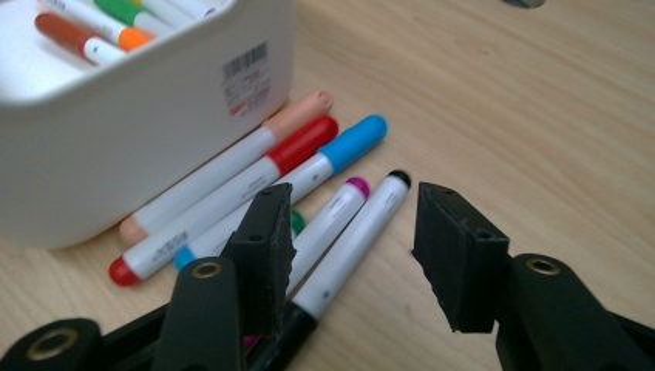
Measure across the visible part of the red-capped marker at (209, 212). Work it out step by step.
True size: about 13.2 cm
Endpoints: (113, 280), (336, 124)
Size in pixels = sqrt((336 - 113)^2 + (280 - 124)^2) = 272 px
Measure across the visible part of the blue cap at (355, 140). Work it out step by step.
True size: about 1.6 cm
Endpoints: (348, 130), (365, 154)
Size in pixels = sqrt((365 - 348)^2 + (154 - 130)^2) = 29 px
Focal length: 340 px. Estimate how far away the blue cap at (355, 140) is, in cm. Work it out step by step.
Distance from the camera = focal length * true size / size in pixels = 340 * 1.6 / 29 = 18.8 cm
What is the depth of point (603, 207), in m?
0.192
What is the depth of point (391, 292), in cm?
16.2
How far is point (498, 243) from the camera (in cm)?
7.0
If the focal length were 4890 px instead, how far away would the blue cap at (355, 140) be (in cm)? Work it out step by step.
Distance from the camera = focal length * true size / size in pixels = 4890 * 1.6 / 29 = 269.8 cm
